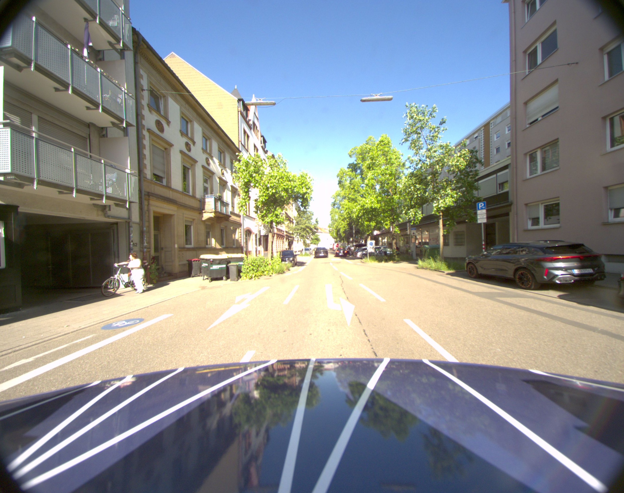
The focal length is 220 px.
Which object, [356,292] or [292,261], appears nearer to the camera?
[356,292]

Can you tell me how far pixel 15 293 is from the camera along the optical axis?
18.9 ft

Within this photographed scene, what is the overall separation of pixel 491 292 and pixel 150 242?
46.7ft

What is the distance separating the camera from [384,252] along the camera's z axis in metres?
23.5

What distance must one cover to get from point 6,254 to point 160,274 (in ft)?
20.6

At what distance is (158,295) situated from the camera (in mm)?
8462

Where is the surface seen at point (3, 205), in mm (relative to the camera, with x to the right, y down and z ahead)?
(-7920, -1098, 5611)

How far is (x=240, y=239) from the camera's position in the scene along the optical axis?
21.4 metres

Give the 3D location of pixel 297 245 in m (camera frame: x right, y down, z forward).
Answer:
(-4.65, -0.94, 66.24)

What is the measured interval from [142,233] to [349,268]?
12.5m

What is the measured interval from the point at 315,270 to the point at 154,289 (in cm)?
959

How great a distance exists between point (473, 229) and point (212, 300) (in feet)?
78.6

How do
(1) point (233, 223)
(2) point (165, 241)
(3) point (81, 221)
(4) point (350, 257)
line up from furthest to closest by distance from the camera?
(4) point (350, 257)
(1) point (233, 223)
(2) point (165, 241)
(3) point (81, 221)

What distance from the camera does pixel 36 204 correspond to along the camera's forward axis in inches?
247

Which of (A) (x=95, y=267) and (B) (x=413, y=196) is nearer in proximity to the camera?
(A) (x=95, y=267)

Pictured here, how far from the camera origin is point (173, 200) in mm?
11970

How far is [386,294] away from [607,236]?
30.3ft

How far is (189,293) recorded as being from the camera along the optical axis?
29.8 feet

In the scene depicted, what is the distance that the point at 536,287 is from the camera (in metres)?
7.00

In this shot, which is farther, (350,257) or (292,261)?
(350,257)

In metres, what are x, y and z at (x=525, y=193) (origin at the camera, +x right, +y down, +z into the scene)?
(11.55, -3.01, 11.90)

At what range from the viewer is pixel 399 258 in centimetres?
2140

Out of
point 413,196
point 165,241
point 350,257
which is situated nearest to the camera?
point 165,241
